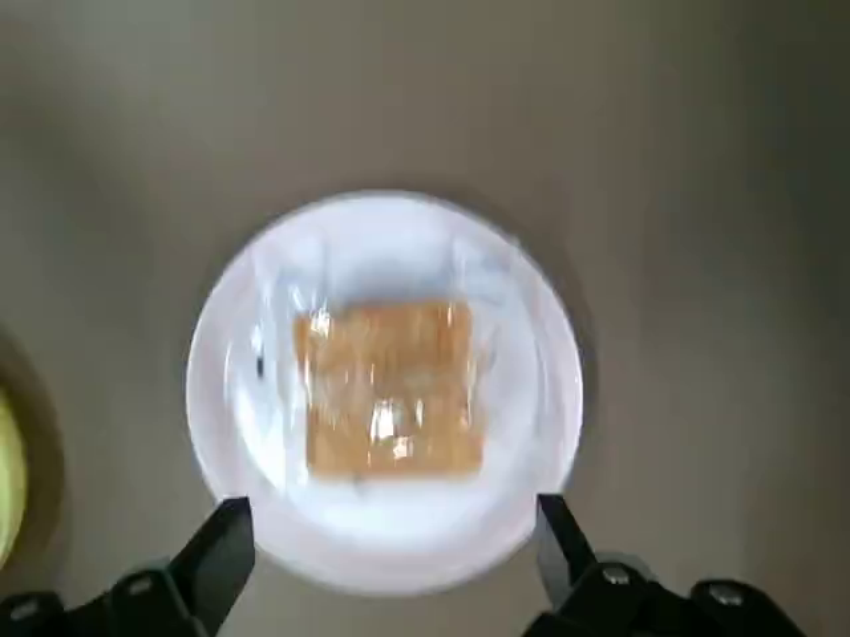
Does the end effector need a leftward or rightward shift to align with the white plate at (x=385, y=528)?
Pretty sure it's left.
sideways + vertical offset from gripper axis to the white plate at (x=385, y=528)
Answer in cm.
Move the gripper 1.2 cm to the left and 6.1 cm down.
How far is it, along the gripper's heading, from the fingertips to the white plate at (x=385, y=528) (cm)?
9.4 cm.
